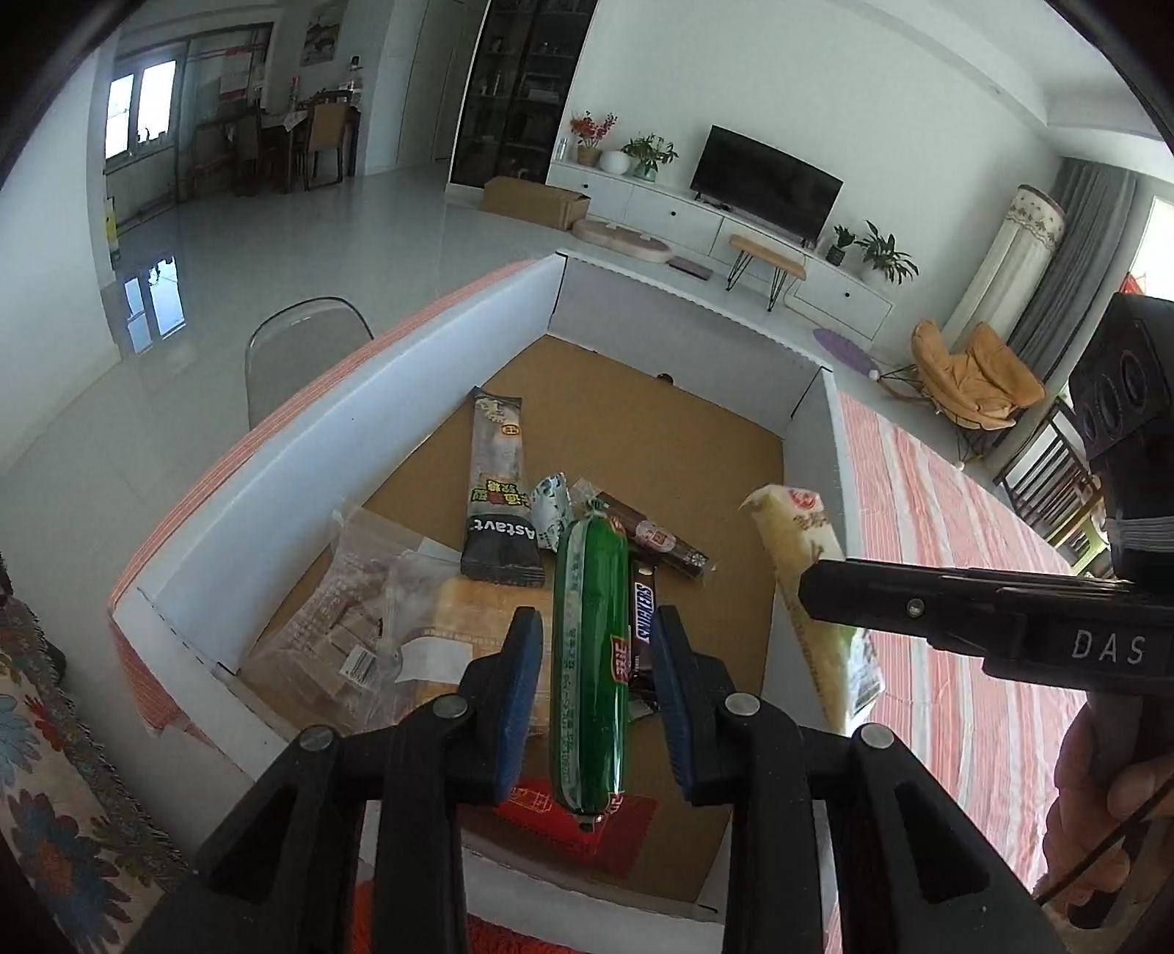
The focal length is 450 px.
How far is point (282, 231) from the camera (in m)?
1.779
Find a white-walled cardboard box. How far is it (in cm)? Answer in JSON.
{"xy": [293, 470], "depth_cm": 18.9}
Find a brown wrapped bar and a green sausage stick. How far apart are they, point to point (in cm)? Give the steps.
Brown wrapped bar: at (652, 535), depth ≈ 31.4 cm
Green sausage stick: at (591, 660), depth ≈ 9.9 cm
Offset across the image ≈ 4.4 cm
Depth offset = 31.4 − 9.9 = 21.5 cm
Total distance = √(offset across the image² + depth offset²) = √(4.4² + 21.5²) = 21.9 cm
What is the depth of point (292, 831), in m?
0.042
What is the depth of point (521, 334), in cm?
42.3
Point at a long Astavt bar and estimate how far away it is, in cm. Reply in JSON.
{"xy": [499, 492], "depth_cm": 26.2}
